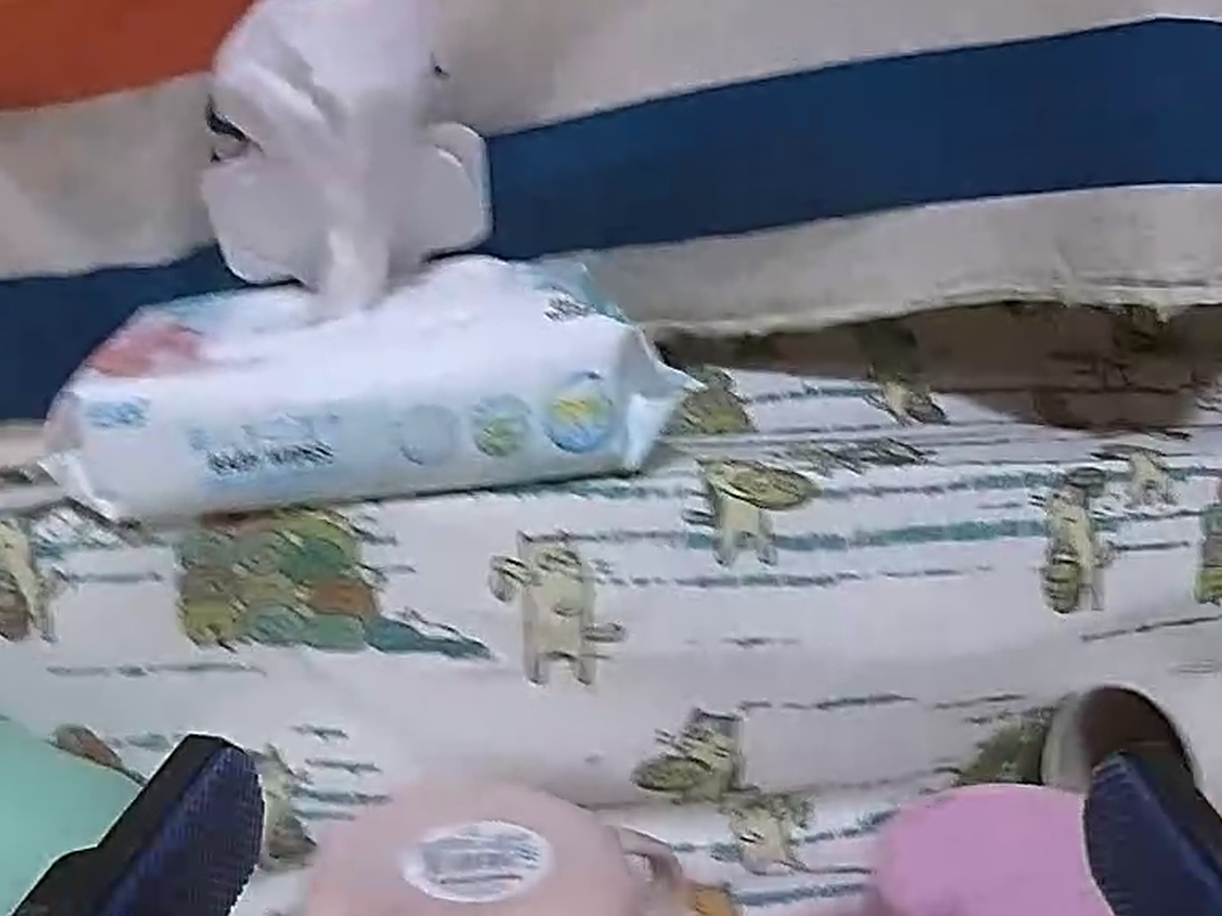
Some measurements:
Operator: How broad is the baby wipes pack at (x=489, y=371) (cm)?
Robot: about 6.3 centimeters
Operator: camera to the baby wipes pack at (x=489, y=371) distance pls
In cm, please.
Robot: about 30.9 centimeters
